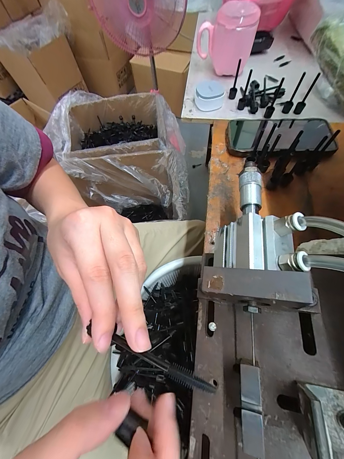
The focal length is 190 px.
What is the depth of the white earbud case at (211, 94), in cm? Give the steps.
Opposite edges: (209, 80), (209, 111)
Actual size ~ 6.2 cm
Size in the image = 111 - 80 = 31 px
Distance = focal length * actual size / size in the image = 190 * 6.2 / 31 = 38.0 cm
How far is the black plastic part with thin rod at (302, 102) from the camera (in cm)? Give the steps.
Opposite edges: (320, 72), (295, 114)
Actual size ~ 8.6 cm
Size in the image = sqrt((320 - 295)**2 + (114 - 72)**2) = 49 px
Distance = focal length * actual size / size in the image = 190 * 8.6 / 49 = 33.3 cm
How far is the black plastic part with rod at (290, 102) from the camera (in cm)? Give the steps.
Opposite edges: (305, 72), (283, 113)
Actual size ~ 8.4 cm
Size in the image = sqrt((305 - 283)**2 + (113 - 72)**2) = 47 px
Distance = focal length * actual size / size in the image = 190 * 8.4 / 47 = 34.0 cm
